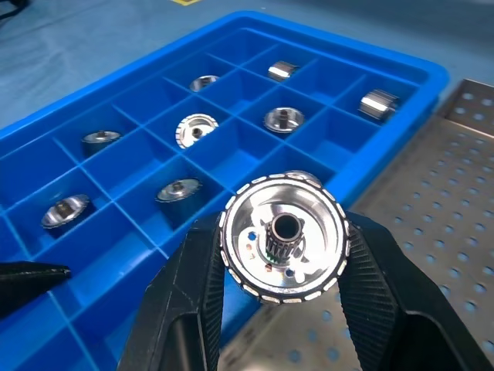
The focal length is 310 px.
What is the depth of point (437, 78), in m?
0.250
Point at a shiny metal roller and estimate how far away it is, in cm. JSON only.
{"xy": [282, 236], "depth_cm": 8.4}
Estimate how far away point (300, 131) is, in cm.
24.5
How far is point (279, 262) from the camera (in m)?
0.082
